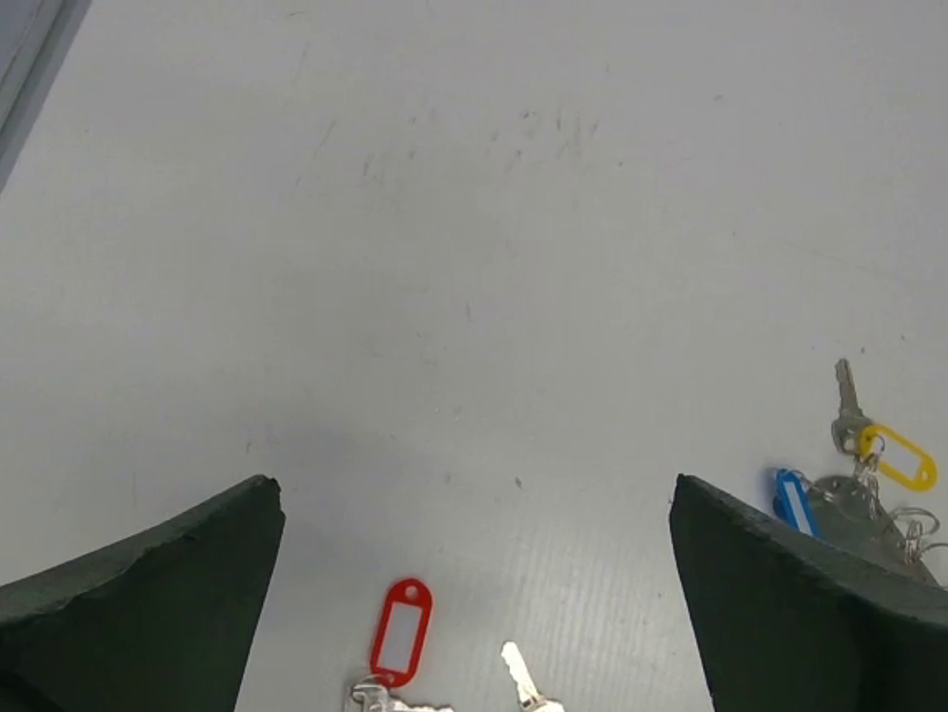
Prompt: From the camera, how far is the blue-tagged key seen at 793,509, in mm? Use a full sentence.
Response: Relative to the camera, the blue-tagged key seen at 793,509 sits at a depth of 332 mm.

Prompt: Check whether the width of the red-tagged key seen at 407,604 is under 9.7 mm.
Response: no

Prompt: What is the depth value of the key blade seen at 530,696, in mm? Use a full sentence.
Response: The key blade seen at 530,696 is at a depth of 307 mm.

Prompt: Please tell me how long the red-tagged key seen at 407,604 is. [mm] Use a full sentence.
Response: The longest visible dimension of the red-tagged key seen at 407,604 is 50 mm.

